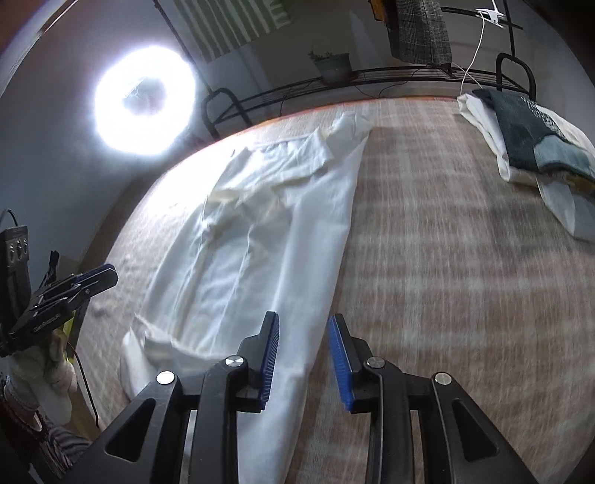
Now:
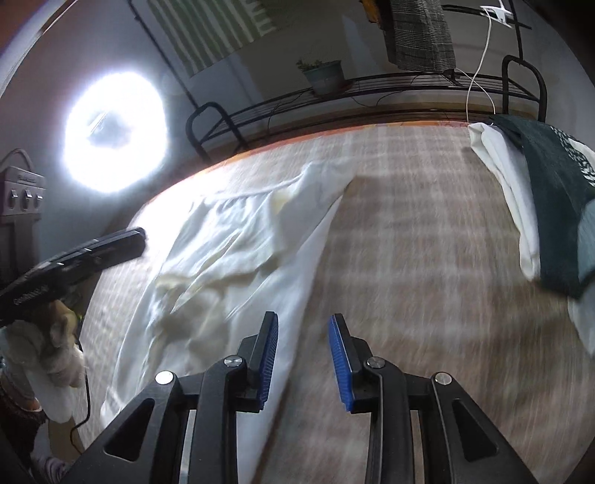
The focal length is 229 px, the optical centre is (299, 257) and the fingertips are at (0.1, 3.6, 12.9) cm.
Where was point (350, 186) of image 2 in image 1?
[373, 131]
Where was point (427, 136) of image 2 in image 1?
[426, 106]
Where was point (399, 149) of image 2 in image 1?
[405, 112]
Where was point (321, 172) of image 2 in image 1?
[353, 118]
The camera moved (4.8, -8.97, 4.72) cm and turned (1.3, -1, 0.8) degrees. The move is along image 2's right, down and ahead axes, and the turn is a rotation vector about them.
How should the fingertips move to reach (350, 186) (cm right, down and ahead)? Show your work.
Same point in image 1: (373, 131)
Lens distortion: too large to triangulate
Depth ≈ 20.8 cm
Right of the camera ≈ 4.9 cm
Down from the camera ≈ -6.8 cm
Offset = (right, down, depth) - fingertips = (4.9, -6.8, 20.8) - (0.1, 3.6, 12.9) = (4.8, -10.4, 7.9) cm
If I closed now, would that point be between the fingertips? no
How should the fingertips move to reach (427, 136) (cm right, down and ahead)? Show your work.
Same point in image 1: (426, 106)
Lens distortion: too large to triangulate
Depth ≈ 21.4 cm
Right of the camera ≈ 15.2 cm
Down from the camera ≈ -14.4 cm
Offset = (right, down, depth) - fingertips = (15.2, -14.4, 21.4) - (0.1, 3.6, 12.9) = (15.1, -18.0, 8.5) cm
If I closed now, would that point be between the fingertips? no
